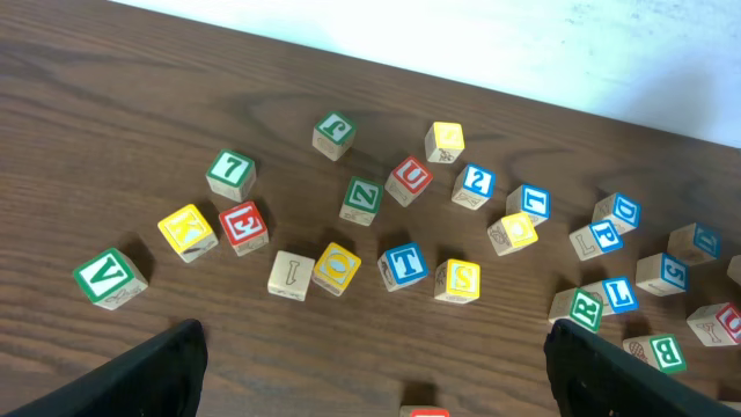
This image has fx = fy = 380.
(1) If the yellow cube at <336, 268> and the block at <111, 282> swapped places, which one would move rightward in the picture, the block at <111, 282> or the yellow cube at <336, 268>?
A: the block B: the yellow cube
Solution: A
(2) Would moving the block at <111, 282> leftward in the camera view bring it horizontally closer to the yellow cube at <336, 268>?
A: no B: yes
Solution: A
